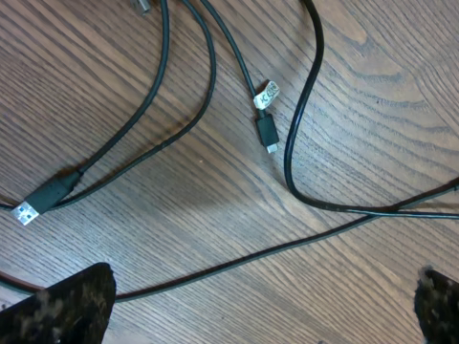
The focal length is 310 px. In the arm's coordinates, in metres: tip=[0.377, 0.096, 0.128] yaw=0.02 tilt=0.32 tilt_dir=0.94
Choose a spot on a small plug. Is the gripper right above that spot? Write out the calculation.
Small plug: at (264, 122)
Spot straight below the gripper: (230, 181)
Gap right in the image ≈ 0.022 m
Gap up in the image ≈ 0.043 m
Image right, in the arm's axes = (cos(yaw), sin(yaw)) = (cos(0.02), sin(0.02)) = (1.000, 0.020)
Image up, in the arm's axes = (-sin(yaw), cos(yaw)) = (-0.020, 1.000)
Move = gap right * image right + gap up * image up = 0.022 * (1.000, 0.020) + 0.043 * (-0.020, 1.000) = (0.021, 0.043) m
New position = tip + move = (0.377, 0.096) + (0.021, 0.043) = (0.398, 0.139) m
Length of the move = sqrt(0.021^2 + 0.043^2) = 0.048 m
Lined up (within 0.02 m)? 0.048 >= 0.02, so no
